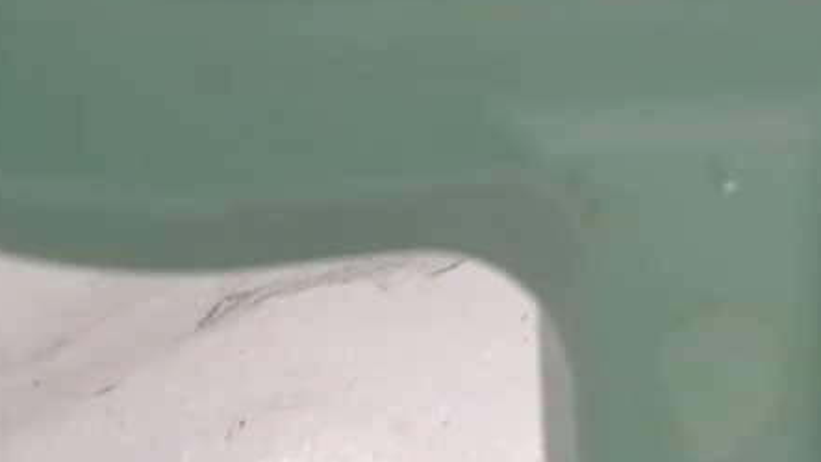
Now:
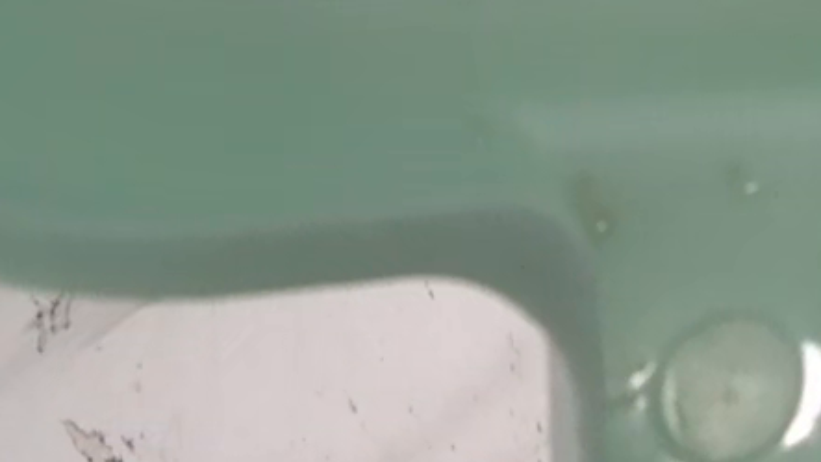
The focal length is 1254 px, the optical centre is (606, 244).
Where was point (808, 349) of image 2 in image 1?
moved
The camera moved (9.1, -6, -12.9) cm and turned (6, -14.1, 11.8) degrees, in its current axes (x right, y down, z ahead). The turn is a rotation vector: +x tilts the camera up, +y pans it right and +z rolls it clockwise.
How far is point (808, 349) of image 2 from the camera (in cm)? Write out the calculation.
In image 1: it moved, so can't triangulate
Depth ≈ 8.0 cm
